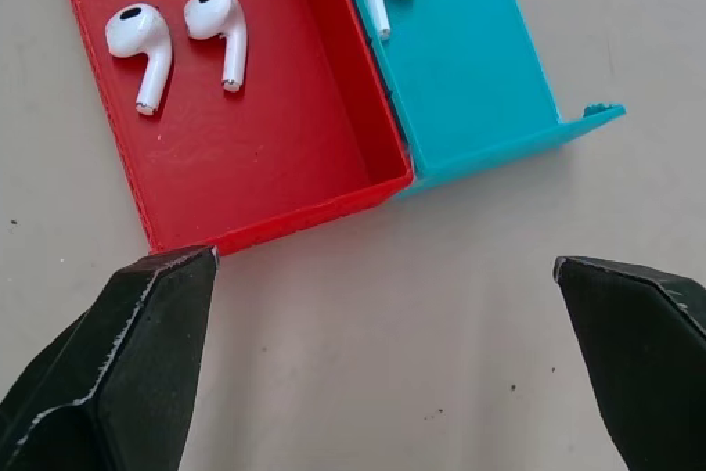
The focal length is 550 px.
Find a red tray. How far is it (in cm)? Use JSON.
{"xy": [269, 161], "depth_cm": 16.2}
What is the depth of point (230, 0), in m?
0.157
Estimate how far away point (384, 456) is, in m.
0.158
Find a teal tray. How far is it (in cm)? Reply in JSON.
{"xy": [472, 99], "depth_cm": 17.9}
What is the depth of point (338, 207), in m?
0.140
